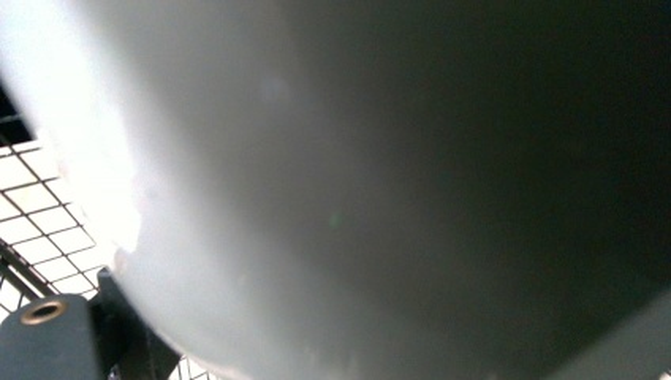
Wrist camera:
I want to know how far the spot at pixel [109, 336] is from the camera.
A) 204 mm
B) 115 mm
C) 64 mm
C
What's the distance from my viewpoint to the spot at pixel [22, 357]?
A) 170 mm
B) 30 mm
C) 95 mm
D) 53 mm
D
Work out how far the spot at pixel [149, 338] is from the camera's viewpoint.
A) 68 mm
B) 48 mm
A
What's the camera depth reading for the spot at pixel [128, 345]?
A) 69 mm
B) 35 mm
A
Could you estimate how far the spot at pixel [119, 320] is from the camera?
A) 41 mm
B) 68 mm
B
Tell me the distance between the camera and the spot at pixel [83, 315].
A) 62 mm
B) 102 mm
A
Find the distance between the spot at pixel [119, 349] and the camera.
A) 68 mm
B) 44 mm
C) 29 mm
A
